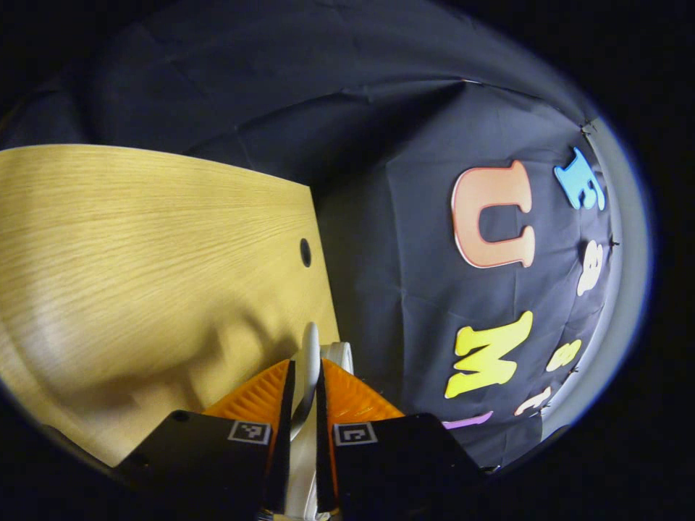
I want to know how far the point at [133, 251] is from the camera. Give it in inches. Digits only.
3.2
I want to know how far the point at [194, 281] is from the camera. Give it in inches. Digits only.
5.0
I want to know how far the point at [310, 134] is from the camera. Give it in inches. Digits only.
16.6
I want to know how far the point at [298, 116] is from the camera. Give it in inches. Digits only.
15.3
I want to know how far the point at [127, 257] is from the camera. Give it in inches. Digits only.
3.0
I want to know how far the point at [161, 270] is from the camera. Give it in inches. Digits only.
4.0
